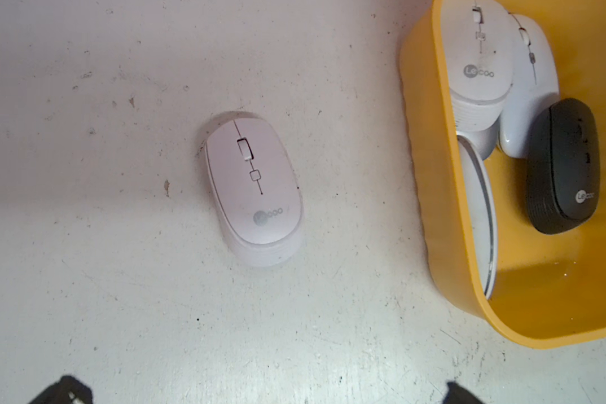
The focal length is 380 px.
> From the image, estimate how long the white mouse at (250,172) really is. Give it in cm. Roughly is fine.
10 cm
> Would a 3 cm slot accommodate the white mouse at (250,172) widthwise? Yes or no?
no
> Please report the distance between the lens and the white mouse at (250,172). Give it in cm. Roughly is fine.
25 cm
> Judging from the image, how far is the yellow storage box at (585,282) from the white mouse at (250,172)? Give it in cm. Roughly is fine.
28 cm
